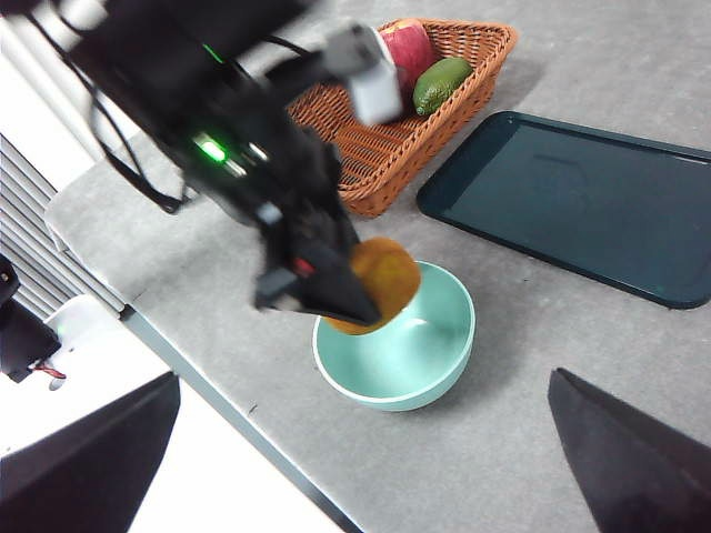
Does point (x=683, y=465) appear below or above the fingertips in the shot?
below
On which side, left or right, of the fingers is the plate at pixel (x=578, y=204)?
right
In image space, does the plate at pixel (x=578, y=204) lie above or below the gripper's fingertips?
above
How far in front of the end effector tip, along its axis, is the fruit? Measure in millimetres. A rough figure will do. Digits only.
184
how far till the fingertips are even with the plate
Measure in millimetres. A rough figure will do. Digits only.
331
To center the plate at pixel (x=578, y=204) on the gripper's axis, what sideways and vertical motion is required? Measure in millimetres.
189 right / 40 down
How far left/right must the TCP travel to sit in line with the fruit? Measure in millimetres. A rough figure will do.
15 right
